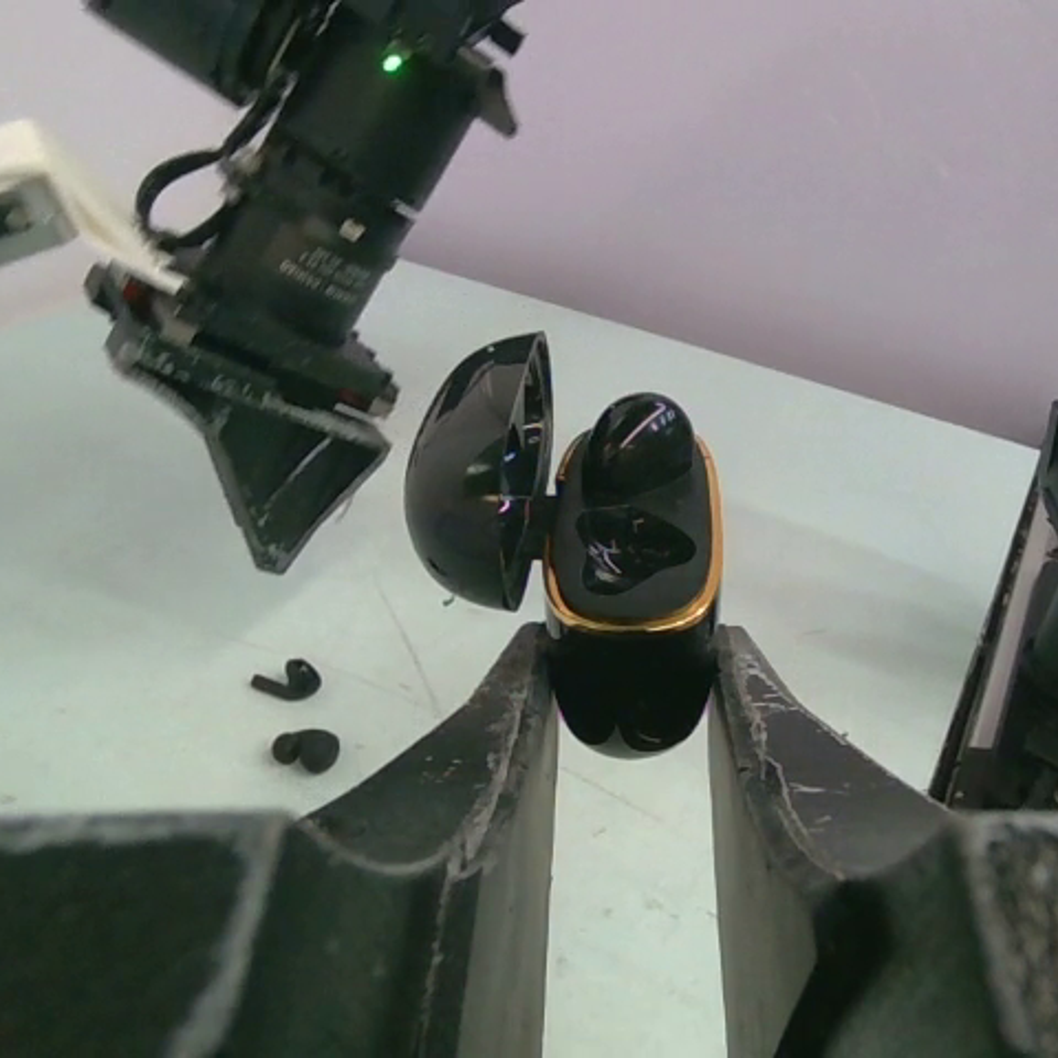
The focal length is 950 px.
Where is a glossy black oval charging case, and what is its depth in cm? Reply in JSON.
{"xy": [622, 534], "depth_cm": 12.5}
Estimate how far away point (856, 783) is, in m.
0.09
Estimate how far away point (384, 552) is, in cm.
51.5
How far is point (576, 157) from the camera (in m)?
0.78
